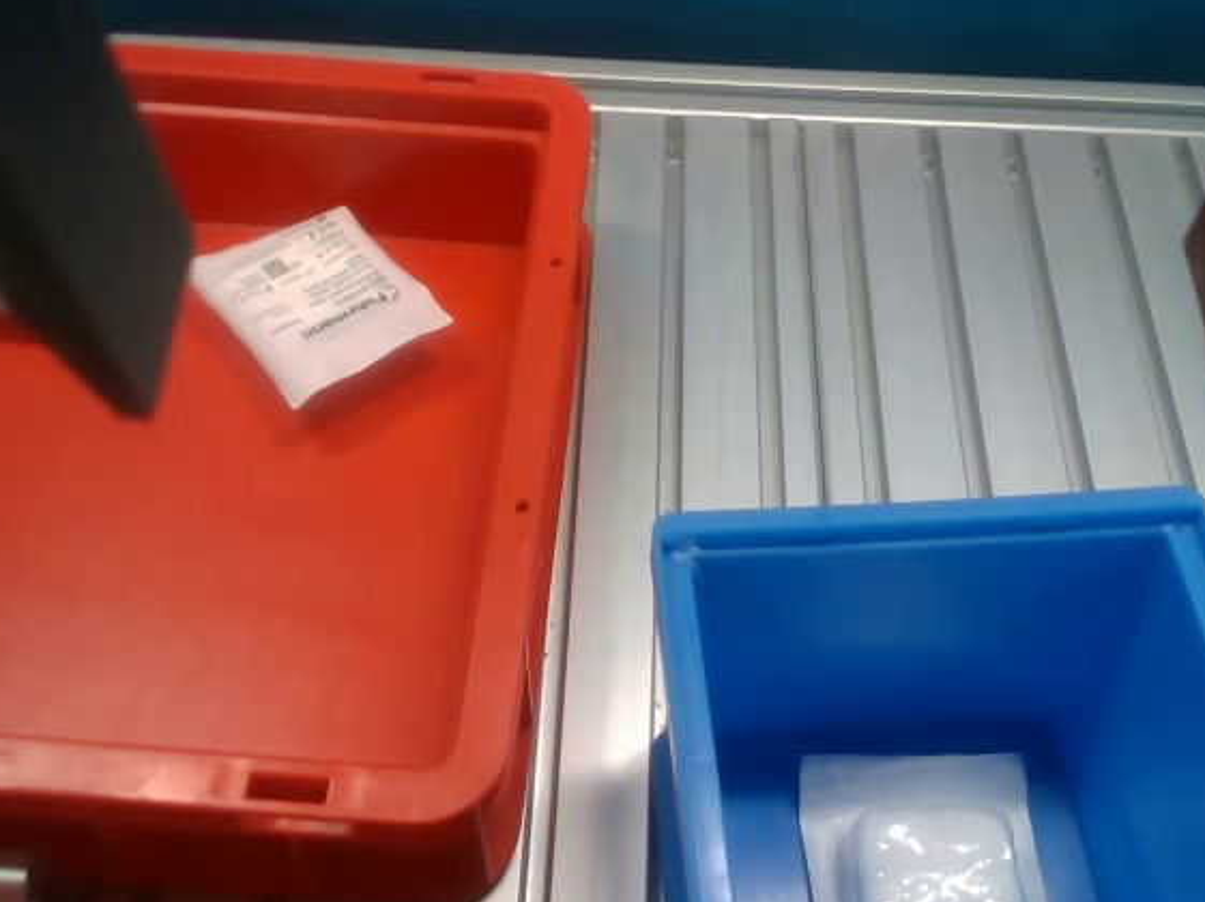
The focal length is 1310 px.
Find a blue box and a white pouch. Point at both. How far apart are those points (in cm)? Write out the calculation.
Blue box: at (1066, 630), depth ≈ 39.3 cm
White pouch: at (922, 864), depth ≈ 38.8 cm
Gap across the image ≈ 8.1 cm
Depth gap = 39.3 - 38.8 = 0.5 cm
Total distance = sqrt(gap across the image^2 + depth gap^2) = sqrt(8.1^2 + 0.5^2) = 8.1 cm
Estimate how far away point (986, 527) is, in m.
0.349
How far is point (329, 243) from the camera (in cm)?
52.9
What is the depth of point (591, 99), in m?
0.627
